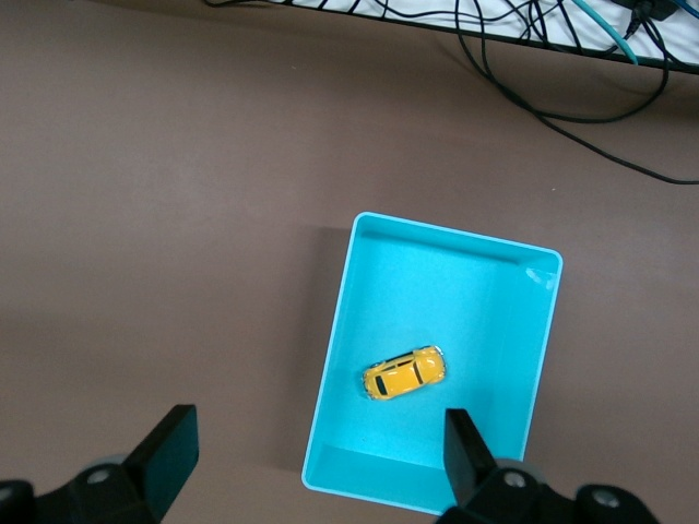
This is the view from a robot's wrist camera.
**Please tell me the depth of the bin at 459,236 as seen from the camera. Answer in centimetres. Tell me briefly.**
Somewhere near 47.8 centimeters.

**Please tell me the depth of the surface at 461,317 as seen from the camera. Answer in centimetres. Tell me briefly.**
Somewhere near 56.4 centimeters.

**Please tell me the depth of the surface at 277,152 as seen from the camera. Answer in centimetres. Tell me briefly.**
Somewhere near 57.3 centimeters.

